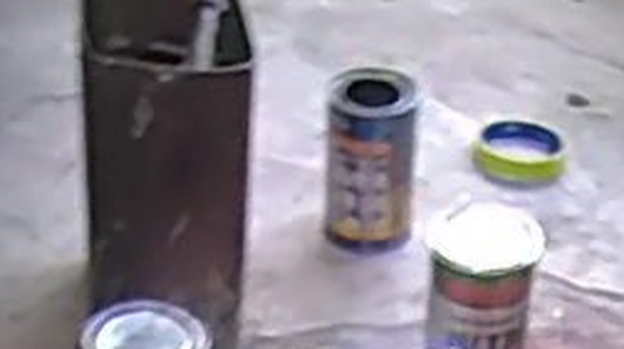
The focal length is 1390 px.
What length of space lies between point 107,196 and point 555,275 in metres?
0.373

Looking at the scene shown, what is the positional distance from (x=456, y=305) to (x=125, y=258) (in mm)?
215

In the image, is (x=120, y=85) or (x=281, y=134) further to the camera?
(x=281, y=134)

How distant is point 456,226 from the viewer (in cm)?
90.9

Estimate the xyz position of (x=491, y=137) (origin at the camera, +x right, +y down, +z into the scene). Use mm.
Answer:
(157, -33, 1215)

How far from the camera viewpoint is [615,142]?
1246 mm

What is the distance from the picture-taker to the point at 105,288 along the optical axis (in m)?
0.909

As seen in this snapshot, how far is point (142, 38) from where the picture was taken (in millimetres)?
973

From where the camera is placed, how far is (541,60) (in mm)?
1393

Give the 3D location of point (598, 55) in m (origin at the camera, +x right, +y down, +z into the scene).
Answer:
(0.289, -0.121, 1.400)

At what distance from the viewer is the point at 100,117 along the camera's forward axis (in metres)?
0.855

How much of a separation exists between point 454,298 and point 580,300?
186 millimetres

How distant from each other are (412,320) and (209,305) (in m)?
0.170

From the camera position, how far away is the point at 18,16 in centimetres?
138.7

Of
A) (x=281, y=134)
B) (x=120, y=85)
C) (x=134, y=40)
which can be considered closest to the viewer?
(x=120, y=85)

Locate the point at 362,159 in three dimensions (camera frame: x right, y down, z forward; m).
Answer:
(0.038, -0.011, 1.052)

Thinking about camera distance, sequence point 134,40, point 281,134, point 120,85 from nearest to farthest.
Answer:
point 120,85, point 134,40, point 281,134

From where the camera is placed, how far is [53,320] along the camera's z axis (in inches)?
39.94

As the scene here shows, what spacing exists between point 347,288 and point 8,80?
40.9 centimetres

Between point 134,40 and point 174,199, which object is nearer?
point 174,199

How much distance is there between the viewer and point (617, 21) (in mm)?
1488

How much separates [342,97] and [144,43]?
155 millimetres
